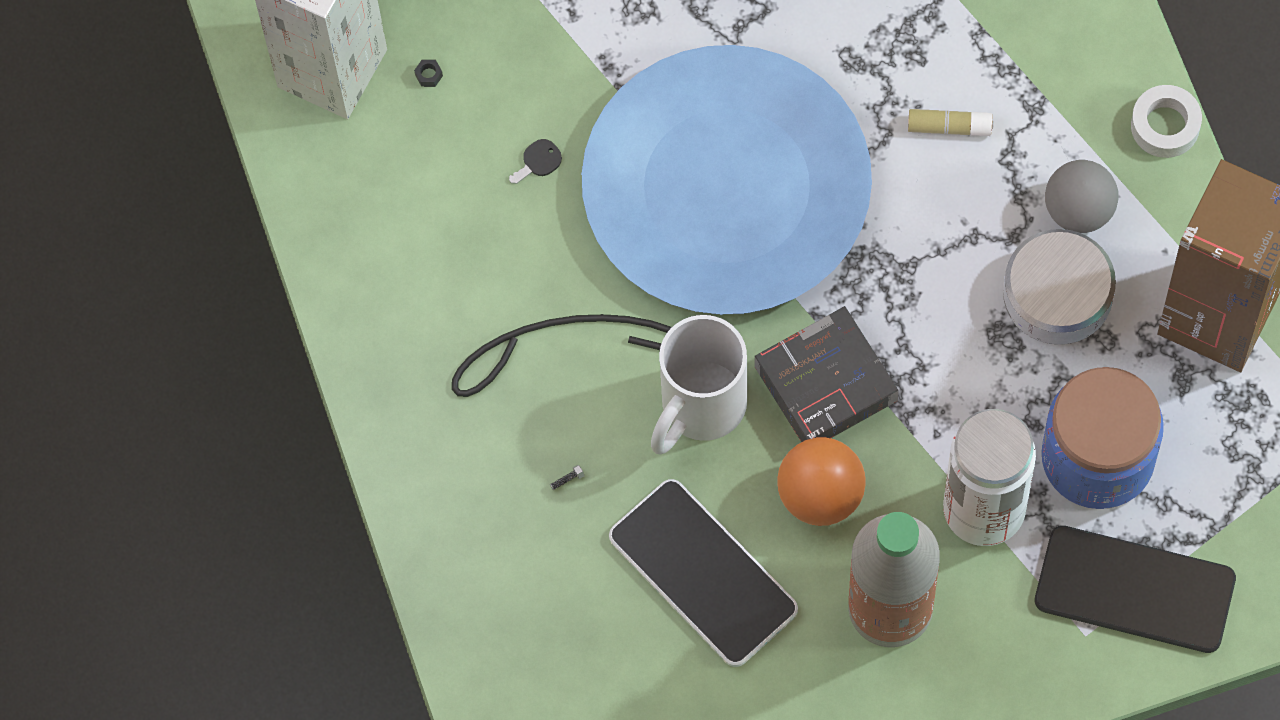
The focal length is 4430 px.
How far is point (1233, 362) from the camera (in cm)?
339.2
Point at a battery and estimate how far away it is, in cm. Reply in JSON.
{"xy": [950, 122], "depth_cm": 346.2}
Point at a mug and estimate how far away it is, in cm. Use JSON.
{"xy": [700, 381], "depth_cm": 341.0}
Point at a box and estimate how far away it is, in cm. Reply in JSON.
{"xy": [1226, 268], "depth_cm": 323.3}
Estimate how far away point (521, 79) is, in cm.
350.3
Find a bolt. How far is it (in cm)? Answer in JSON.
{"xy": [568, 477], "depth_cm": 338.3}
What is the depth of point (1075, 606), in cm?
333.7
